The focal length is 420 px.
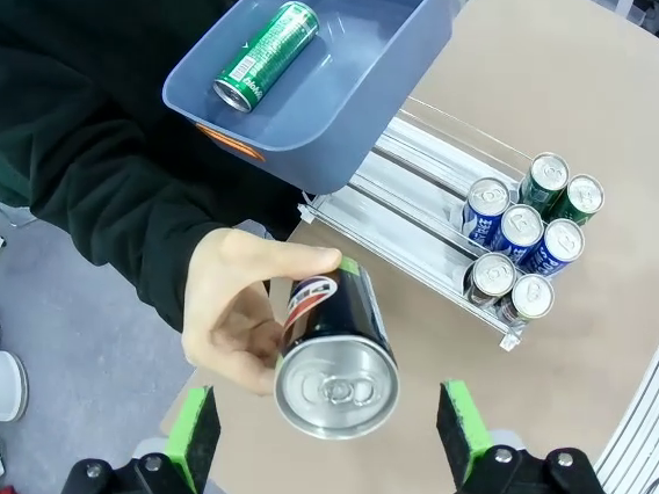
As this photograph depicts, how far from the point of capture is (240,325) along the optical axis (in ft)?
0.929

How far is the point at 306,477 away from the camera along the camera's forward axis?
0.555 meters

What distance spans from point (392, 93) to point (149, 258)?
0.812ft

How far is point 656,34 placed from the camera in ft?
4.979

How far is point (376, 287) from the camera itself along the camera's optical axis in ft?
2.013

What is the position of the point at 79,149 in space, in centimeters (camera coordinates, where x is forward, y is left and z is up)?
(37.2, 25.9, 10.4)

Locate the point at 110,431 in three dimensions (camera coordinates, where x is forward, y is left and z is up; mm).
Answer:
(1557, 978, -817)

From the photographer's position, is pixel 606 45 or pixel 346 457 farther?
pixel 606 45

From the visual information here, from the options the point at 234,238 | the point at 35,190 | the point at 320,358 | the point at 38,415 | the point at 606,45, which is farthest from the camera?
the point at 38,415

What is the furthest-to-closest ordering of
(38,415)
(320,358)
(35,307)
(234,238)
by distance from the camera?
(35,307) → (38,415) → (234,238) → (320,358)

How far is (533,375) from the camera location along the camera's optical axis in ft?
1.733

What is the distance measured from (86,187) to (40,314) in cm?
201.4

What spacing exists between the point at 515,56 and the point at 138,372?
174.8cm

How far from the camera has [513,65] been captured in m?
0.666

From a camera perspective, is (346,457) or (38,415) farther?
(38,415)

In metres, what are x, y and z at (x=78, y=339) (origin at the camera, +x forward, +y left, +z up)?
(1.723, 1.208, -0.434)

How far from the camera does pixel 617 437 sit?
57.2 cm

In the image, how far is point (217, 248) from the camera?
0.253m

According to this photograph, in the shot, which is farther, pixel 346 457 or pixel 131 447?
pixel 131 447

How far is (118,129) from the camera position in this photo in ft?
1.326

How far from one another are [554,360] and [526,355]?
44mm

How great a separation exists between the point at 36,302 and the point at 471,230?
222.3 centimetres

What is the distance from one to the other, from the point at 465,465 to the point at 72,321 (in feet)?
6.970
